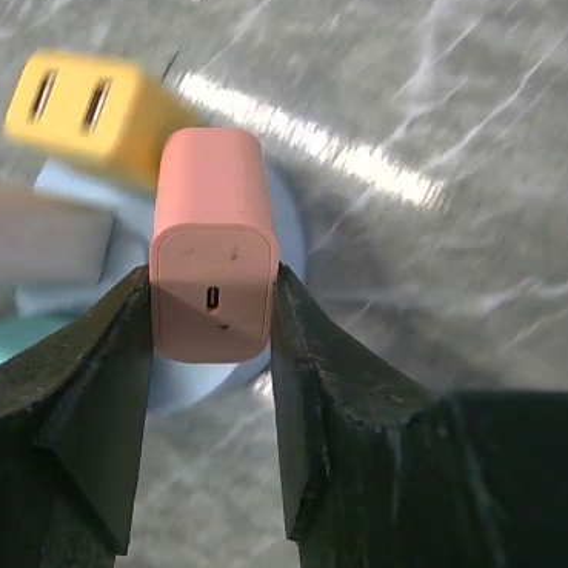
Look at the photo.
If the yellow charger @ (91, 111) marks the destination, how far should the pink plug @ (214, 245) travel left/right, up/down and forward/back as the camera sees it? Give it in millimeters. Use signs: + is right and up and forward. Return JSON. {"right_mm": -32, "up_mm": 32, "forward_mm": 26}
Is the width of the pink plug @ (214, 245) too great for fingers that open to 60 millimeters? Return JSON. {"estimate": false}
